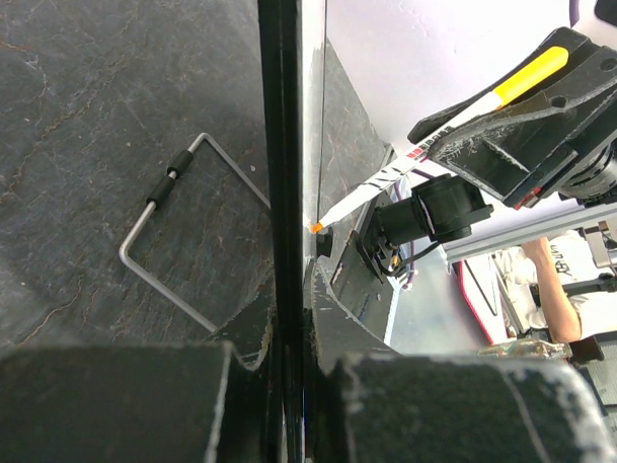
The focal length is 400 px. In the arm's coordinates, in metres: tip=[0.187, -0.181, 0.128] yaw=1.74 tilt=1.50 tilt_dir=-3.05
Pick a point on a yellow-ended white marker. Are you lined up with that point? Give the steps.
Yellow-ended white marker: at (552, 60)
Going straight down, the gripper lands at: (113, 340)
Error right in the image ~ 0.088 m
Error up in the image ~ 0.128 m
Image right, in the arm's axes = (cos(yaw), sin(yaw)) = (cos(1.74), sin(1.74)) = (-0.168, 0.986)
Image up, in the arm's axes = (-sin(yaw), cos(yaw)) = (-0.986, -0.168)
Move = error right * image right + error up * image up = 0.088 * (-0.168, 0.986) + 0.128 * (-0.986, -0.168) = (-0.141, 0.065) m
Target = tip + move = (0.187, -0.181) + (-0.141, 0.065) = (0.046, -0.116) m
Distance to move = sqrt((-0.141)**2 + 0.065**2) = 0.155 m
Lined up (within 0.02 m)? 0.155 >= 0.02, so no
